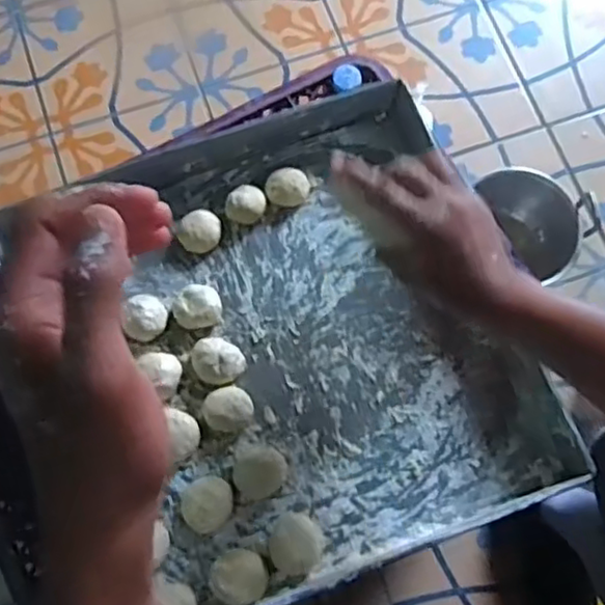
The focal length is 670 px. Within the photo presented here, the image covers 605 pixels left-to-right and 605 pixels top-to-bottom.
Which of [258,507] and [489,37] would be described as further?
[489,37]

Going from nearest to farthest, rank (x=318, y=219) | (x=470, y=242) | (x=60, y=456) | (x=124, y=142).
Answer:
(x=60, y=456) → (x=470, y=242) → (x=318, y=219) → (x=124, y=142)

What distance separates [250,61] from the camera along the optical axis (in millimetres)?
1101

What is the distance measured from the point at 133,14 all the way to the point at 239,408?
0.80 m

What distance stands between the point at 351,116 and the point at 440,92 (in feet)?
1.31

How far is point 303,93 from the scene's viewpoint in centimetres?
79.0

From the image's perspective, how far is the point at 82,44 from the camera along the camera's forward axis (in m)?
1.13

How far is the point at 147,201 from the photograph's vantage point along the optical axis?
0.868 feet

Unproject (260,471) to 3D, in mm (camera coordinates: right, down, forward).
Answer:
(-40, 163, 637)

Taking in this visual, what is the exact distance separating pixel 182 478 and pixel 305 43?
2.554ft

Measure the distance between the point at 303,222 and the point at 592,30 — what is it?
0.74 metres

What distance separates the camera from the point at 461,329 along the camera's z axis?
67.8cm

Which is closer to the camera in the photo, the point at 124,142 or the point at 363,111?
the point at 363,111

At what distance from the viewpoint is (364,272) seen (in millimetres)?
701

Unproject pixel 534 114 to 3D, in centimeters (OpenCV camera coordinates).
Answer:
(37.3, -30.1, 108.7)

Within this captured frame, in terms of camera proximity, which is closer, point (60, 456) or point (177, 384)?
point (60, 456)

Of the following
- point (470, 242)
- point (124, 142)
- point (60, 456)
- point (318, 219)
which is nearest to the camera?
point (60, 456)

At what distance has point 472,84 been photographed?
3.608 ft

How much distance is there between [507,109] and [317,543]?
0.78 metres

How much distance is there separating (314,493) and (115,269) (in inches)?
17.88

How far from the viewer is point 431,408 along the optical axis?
0.66 m

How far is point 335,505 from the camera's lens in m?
0.63

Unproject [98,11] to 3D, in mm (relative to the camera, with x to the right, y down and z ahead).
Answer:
(-351, -498, 1160)
